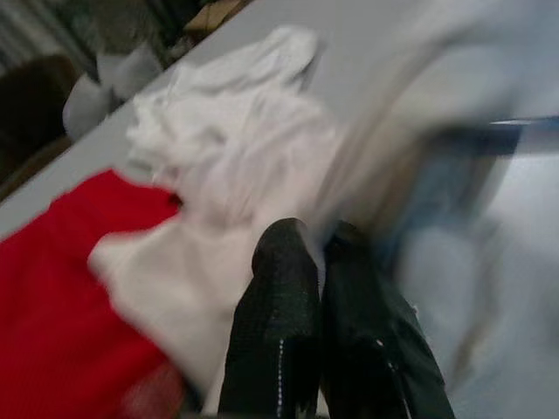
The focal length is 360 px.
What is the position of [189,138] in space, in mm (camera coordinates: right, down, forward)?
(-91, -72, 352)

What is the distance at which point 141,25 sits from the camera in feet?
3.351

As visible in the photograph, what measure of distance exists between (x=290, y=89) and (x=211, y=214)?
6.90 inches

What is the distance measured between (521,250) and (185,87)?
1.351 feet

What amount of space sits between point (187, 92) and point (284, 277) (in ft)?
1.404

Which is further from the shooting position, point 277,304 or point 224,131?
point 224,131

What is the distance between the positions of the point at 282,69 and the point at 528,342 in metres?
0.328

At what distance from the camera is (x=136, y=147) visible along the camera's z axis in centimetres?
40.7

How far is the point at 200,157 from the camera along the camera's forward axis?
302mm

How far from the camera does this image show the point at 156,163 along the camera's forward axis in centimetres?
36.6

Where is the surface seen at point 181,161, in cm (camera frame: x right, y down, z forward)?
(-9.2, -4.6, 32.8)

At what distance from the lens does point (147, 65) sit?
3.384ft

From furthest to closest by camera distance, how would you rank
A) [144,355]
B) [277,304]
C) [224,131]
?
[224,131] → [144,355] → [277,304]

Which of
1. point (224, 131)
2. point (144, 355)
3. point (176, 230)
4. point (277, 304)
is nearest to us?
point (277, 304)

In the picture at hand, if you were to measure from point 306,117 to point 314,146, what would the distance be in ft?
0.127

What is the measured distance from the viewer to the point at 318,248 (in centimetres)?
7.6

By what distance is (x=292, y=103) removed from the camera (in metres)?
0.280

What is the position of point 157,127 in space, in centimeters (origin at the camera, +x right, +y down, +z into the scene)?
(-14.0, -9.5, 40.3)

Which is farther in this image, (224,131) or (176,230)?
(224,131)

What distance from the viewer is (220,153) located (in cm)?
27.6

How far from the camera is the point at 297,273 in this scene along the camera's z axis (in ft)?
0.215

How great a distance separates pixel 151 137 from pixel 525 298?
1.209 ft

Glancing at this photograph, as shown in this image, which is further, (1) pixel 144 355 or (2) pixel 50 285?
(2) pixel 50 285
